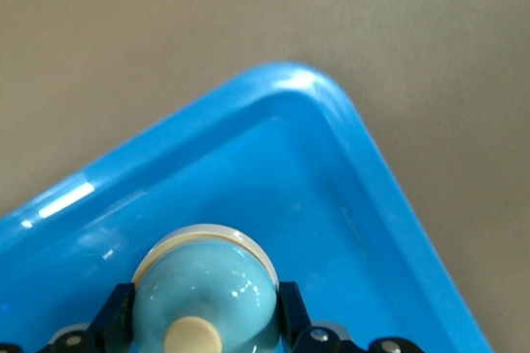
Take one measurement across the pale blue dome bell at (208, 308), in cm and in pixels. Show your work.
Real span ≈ 5.2 cm
Endpoints: (133, 308), (276, 308)
Span in pixels = 276 − 133 = 143 px
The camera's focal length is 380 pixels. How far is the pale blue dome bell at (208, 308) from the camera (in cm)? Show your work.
Distance from the camera = focal length × real span / span in pixels = 380 × 5.2 / 143 = 13.8 cm
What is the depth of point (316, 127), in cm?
18.6
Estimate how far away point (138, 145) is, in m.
0.174
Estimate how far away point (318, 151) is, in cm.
19.8
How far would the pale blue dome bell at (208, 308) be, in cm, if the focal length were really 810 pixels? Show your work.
Distance from the camera = focal length × real span / span in pixels = 810 × 5.2 / 143 = 29.5 cm
